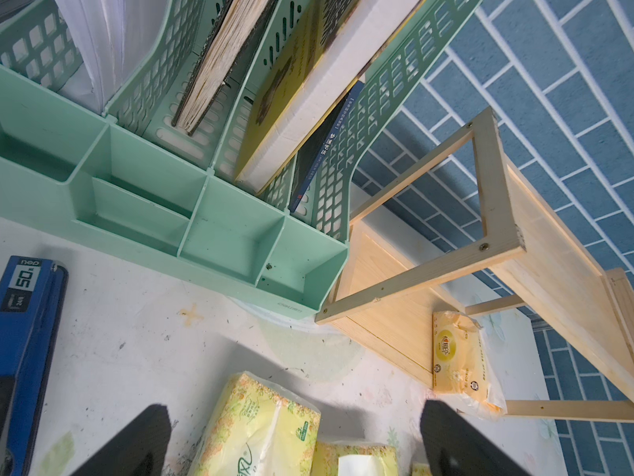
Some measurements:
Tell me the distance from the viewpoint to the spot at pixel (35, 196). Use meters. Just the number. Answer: 0.179
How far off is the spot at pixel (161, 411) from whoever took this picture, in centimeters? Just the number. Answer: 8.3
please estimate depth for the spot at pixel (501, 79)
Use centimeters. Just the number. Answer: 39.0
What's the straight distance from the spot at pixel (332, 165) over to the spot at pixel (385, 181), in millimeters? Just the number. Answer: 173
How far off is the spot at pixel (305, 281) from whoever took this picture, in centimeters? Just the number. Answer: 35.5
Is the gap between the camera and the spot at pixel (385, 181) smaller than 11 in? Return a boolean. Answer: false
